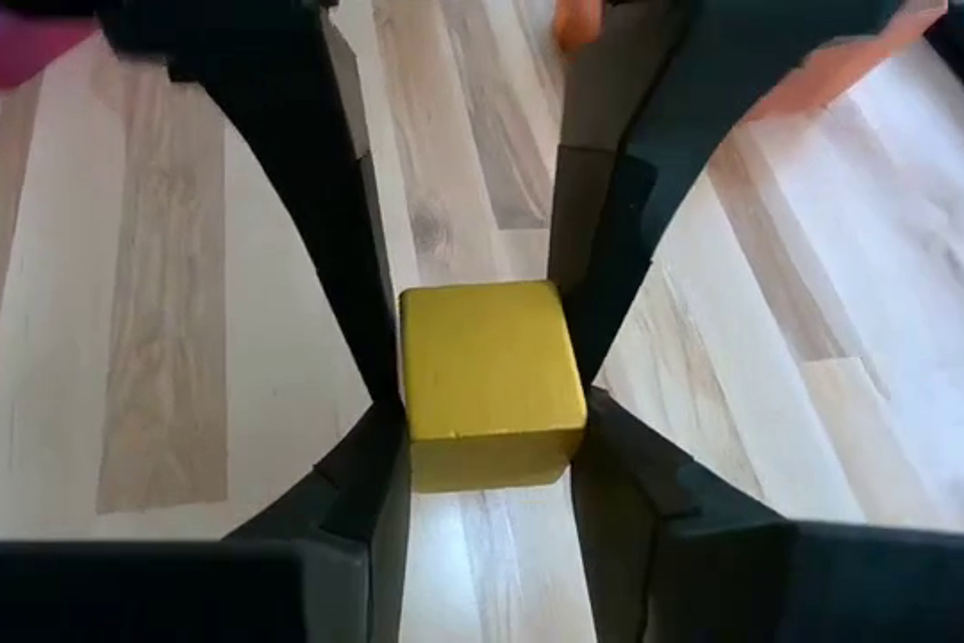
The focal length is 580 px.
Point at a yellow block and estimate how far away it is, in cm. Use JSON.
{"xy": [495, 392], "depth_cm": 9.7}
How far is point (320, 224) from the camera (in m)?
0.10
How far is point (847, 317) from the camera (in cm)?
30.1
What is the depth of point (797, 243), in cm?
32.0
